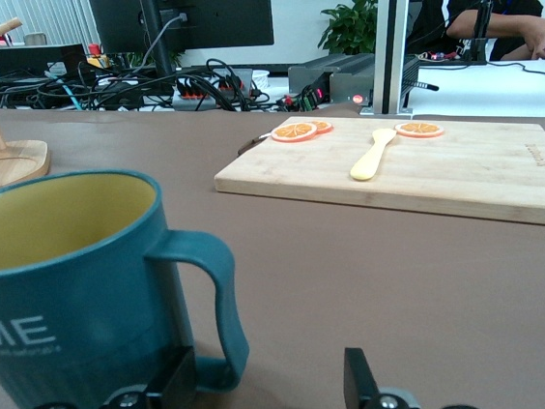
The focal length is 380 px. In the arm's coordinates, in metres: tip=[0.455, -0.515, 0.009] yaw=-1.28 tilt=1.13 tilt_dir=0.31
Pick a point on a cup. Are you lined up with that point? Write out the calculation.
Cup: at (71, 290)
Spot straight below the gripper: (271, 401)
Error right in the picture ≈ -0.053 m
Error up in the picture ≈ -0.021 m (measured parallel to the ground, though from here the point appears above the landing spot)
Picture right, in the arm's axes = (cos(yaw), sin(yaw)) = (cos(-1.28), sin(-1.28)) = (0.287, -0.958)
Picture up, in the arm's axes = (-sin(yaw), cos(yaw)) = (0.958, 0.287)
Move = error right × picture right + error up × picture up = -0.053 × (0.287, -0.958) + (-0.021) × (0.958, 0.287) = (-0.035, 0.045) m
Target = tip + move = (0.455, -0.515) + (-0.035, 0.045) = (0.420, -0.470) m
Length of the move = √((-0.035)² + 0.045²) = 0.057 m
Lined up (within 0.02 m)? 0.057 ≥ 0.02, so no
